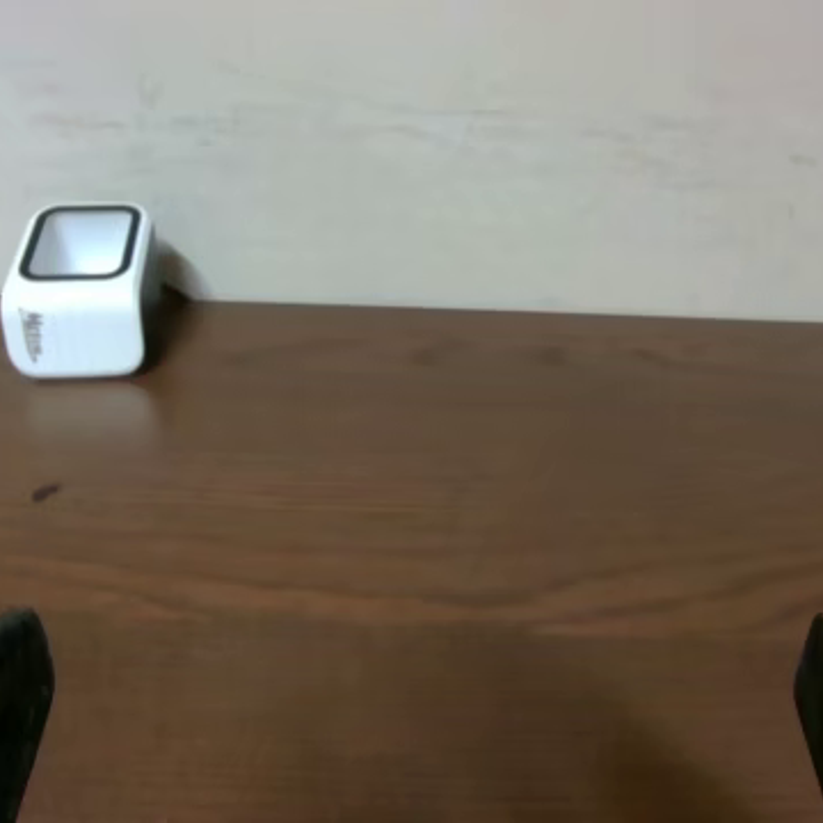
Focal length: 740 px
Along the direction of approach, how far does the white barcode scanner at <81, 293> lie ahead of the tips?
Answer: Approximately 15 inches.
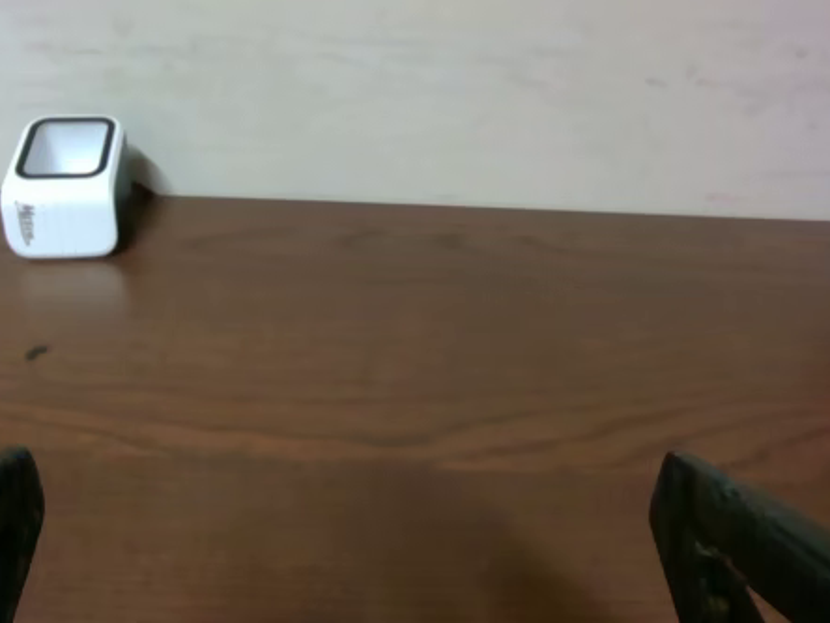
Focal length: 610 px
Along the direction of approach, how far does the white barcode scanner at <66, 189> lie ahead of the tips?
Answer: Approximately 15 inches.
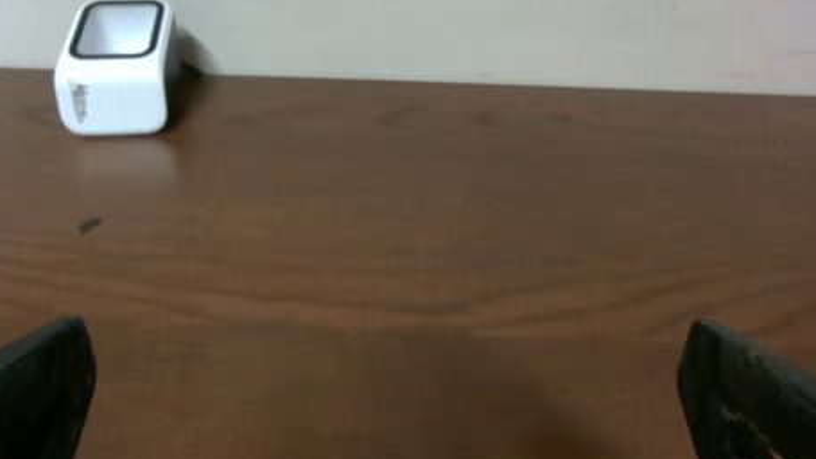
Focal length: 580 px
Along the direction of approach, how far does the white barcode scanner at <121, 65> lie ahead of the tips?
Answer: Approximately 15 inches.
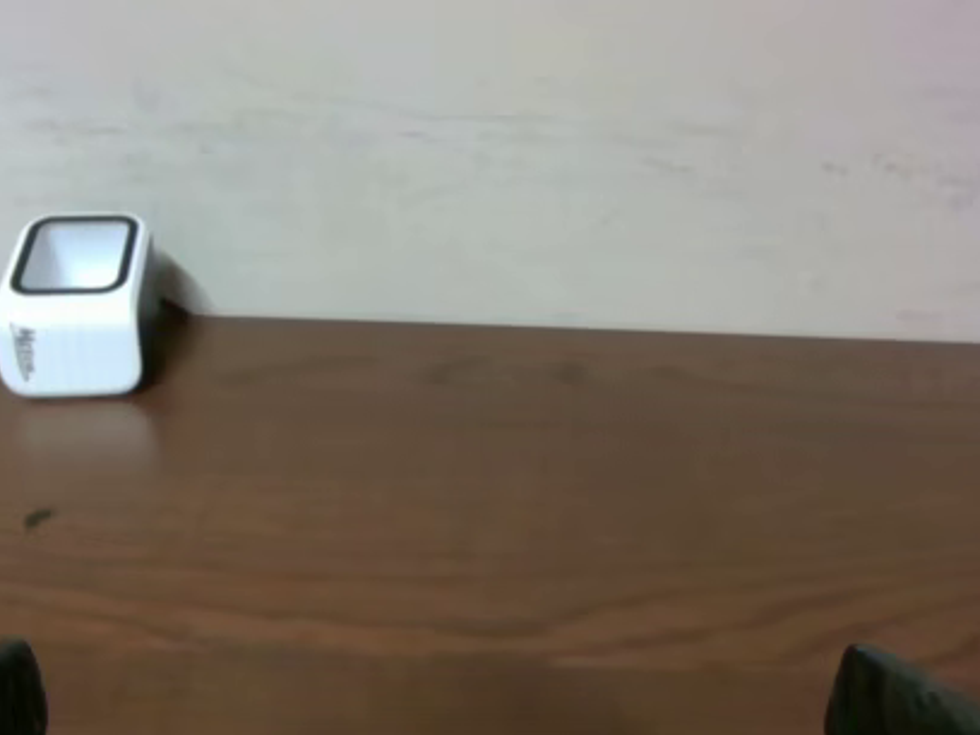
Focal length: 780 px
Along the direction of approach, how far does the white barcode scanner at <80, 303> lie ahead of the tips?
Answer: Approximately 15 inches.
